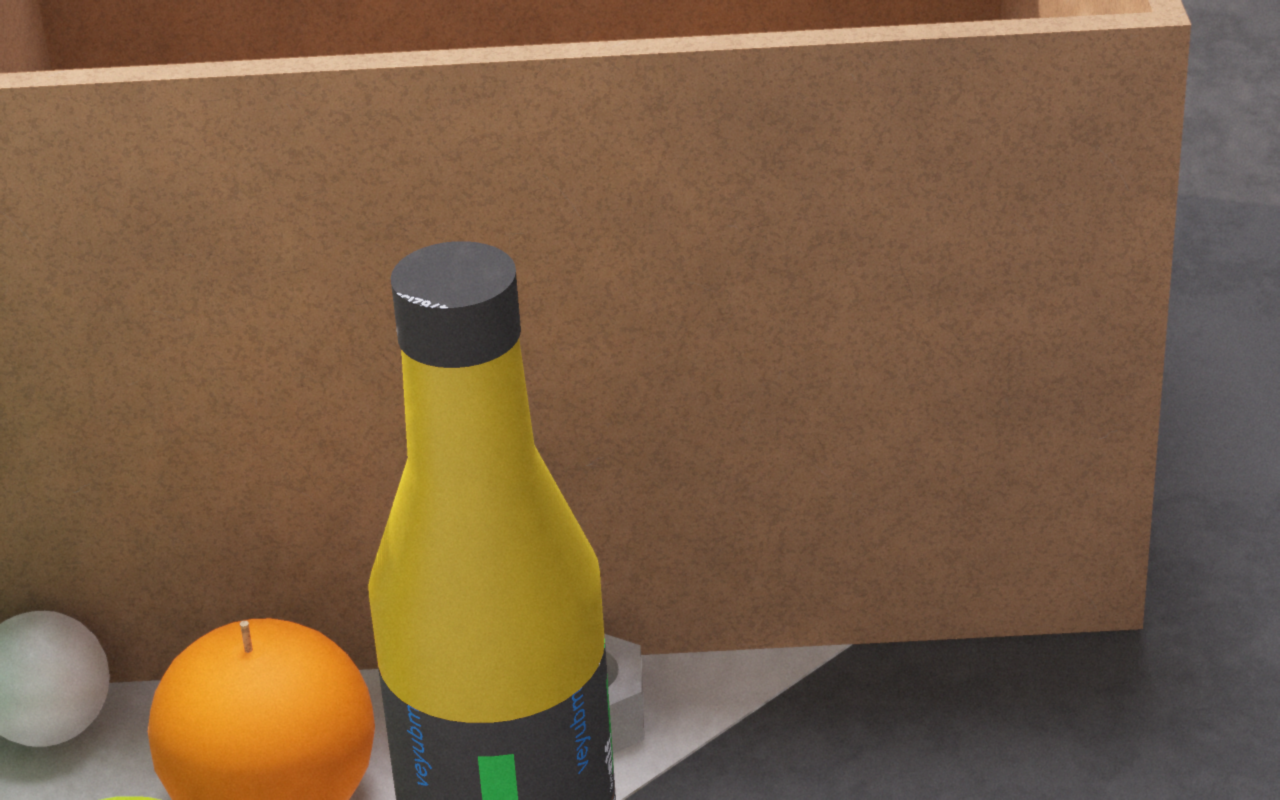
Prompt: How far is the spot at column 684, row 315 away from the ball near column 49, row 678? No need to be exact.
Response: ~227 mm.

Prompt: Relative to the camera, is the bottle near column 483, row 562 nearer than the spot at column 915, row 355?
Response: Yep.

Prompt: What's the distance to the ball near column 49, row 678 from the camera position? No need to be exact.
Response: ~825 mm.

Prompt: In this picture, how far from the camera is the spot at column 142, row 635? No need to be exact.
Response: ~863 mm.

